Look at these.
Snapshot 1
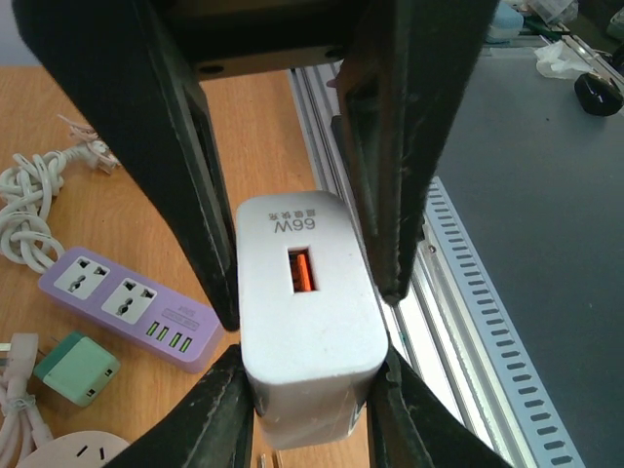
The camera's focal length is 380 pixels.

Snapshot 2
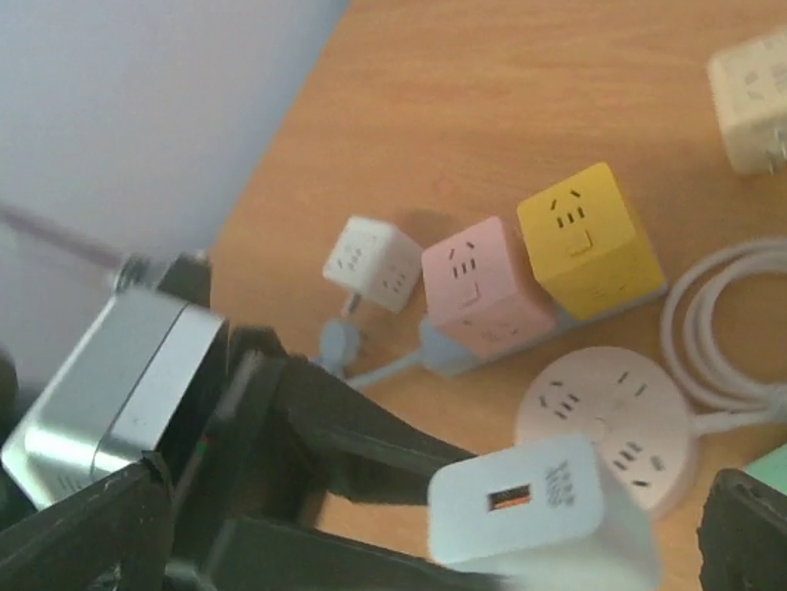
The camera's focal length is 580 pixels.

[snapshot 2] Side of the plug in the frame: right.
